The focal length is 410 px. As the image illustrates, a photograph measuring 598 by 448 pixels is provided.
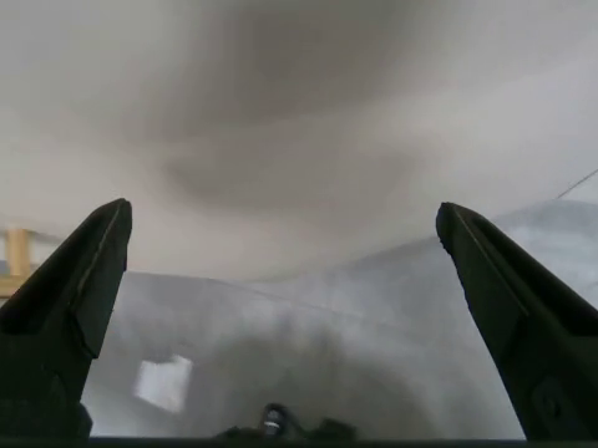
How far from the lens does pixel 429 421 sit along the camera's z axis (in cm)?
66.5

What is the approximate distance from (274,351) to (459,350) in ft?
1.021

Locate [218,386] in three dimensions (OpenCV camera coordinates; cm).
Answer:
(-15.7, 31.4, 77.8)

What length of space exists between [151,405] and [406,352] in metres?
0.521

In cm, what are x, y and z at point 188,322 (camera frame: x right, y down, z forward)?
(-22.9, 20.4, 82.4)

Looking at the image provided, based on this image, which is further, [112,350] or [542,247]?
[112,350]

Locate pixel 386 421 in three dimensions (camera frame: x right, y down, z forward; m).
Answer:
(0.140, 0.322, 0.682)

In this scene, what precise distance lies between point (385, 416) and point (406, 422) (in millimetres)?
33

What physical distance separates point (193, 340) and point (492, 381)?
532 mm

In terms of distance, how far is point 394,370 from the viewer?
27.31 inches

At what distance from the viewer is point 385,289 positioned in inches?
28.45

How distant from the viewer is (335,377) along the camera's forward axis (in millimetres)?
718

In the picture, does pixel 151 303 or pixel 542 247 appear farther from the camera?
pixel 151 303

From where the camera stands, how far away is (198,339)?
81.0cm

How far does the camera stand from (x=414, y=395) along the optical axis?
2.225 ft

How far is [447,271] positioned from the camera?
2.294ft

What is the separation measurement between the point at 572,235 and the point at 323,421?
0.493 m

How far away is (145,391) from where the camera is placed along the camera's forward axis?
825mm

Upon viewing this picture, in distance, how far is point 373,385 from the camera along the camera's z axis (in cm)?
69.9

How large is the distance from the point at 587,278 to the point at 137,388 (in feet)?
2.729
